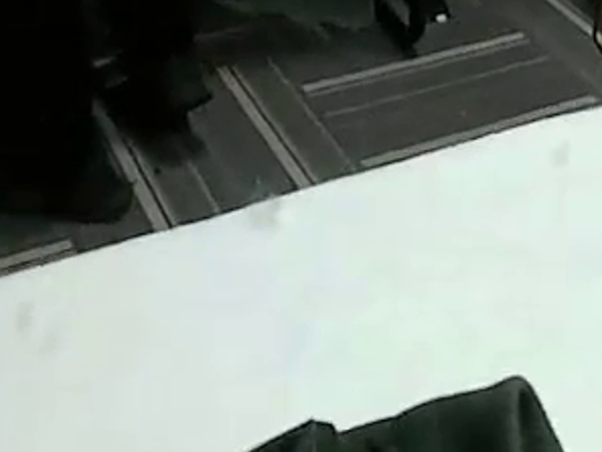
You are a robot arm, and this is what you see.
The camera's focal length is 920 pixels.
What's the depth to pixel (197, 110)? A rough figure will do.
Answer:
Around 1.5m.
Depth reading at pixel (509, 167)? A rough figure will do.
Answer:
Around 0.3m.
Which is nearer in depth, pixel (444, 3) or pixel (467, 270)?
Answer:
Pixel (467, 270).
Report the depth value at pixel (487, 39). A rough figure will do.
Answer:
Around 1.6m.
